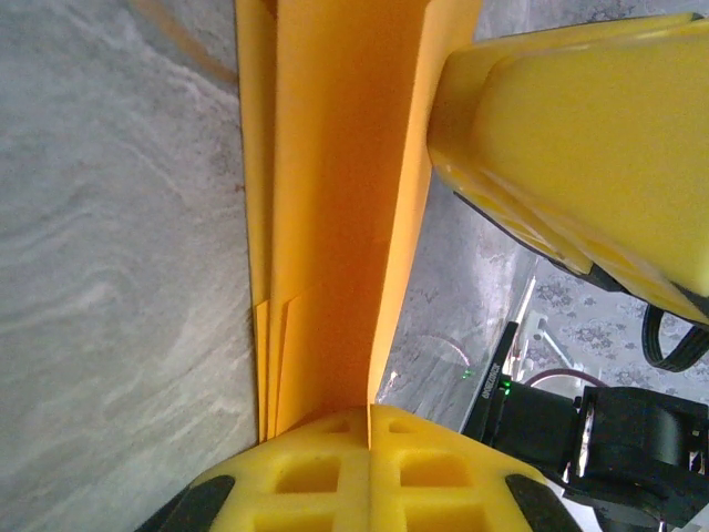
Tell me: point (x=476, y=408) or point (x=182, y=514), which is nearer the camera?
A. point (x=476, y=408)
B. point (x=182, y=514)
B.
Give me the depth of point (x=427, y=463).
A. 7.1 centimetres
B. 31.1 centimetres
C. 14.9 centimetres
A.
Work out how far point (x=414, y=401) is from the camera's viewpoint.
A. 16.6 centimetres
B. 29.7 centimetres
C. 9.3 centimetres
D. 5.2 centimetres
A.
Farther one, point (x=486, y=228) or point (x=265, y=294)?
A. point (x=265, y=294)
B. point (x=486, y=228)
B.
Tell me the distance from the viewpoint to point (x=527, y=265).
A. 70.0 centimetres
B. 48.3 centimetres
B.
